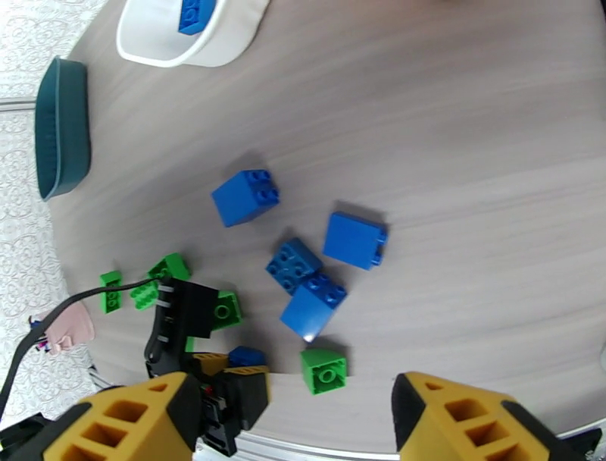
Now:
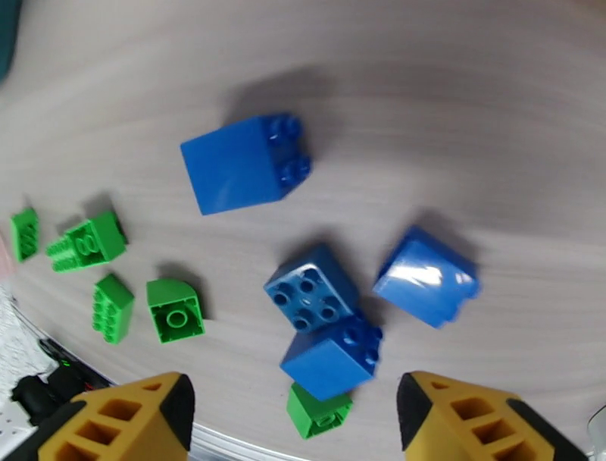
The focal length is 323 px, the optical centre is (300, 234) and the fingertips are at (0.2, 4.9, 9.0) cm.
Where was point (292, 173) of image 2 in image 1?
[263, 195]
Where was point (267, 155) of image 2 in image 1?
[248, 188]
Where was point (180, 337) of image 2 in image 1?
[225, 325]
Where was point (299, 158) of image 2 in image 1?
[269, 190]
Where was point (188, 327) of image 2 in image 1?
[230, 317]
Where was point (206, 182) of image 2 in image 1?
[225, 209]
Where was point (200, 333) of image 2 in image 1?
[237, 321]
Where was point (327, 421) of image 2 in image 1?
[329, 377]
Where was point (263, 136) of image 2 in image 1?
[245, 179]
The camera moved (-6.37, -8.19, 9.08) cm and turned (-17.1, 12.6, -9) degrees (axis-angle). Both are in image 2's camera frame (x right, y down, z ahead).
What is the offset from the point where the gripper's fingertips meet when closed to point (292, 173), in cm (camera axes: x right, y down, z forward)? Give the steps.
Match in image 1: (263, 195)
Lens distortion: small
Without the rotation = (263, 195) rotated by (17.1, -12.6, 9) degrees = (197, 73)
Parallax in y = 73 - 173 = -100 px
Pixels from centre = 73 - 234 = -161 px
Depth = (focal length * move down - pixels from centre * move ahead) / parallax = (323 * (-8.19) - (-161) * 9.08) / (-100) = (-2645.37 - (-1461.88)) / (-100) = -1183.49 / (-100) = 11.8 cm
Right of the camera = (x - centre x) * depth / focal length = (292 - 300) * 11.8 / 323 = -0.3 cm
Down from the camera = (y - centre y) * depth / focal length = (173 - 234) * 11.8 / 323 = -2.2 cm
Offset = (right, down, depth) - fingertips = (-0.3, -2.2, 11.8) - (0.2, 4.9, 9.0) = (-0.5, -7.1, 2.8) cm
Between the fingers? no
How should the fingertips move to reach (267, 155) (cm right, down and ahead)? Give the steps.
Match in image 1: (248, 188)
Lens distortion: small
Without the rotation = (248, 188) rotated by (17.1, -12.6, 9) degrees = (179, 60)
Parallax in y = 60 - 155 = -95 px
Pixels from centre = 60 - 234 = -174 px
Depth = (focal length * move down - pixels from centre * move ahead) / parallax = (323 * (-8.19) - (-174) * 9.08) / (-95) = (-2645.37 - (-1579.92)) / (-95) = -1065.45 / (-95) = 11.2 cm
Right of the camera = (x - centre x) * depth / focal length = (267 - 300) * 11.2 / 323 = -1.1 cm
Down from the camera = (y - centre y) * depth / focal length = (155 - 234) * 11.2 / 323 = -2.7 cm
Offset = (right, down, depth) - fingertips = (-1.1, -2.7, 11.2) - (0.2, 4.9, 9.0) = (-1.3, -7.6, 2.2) cm
Between the fingers? no
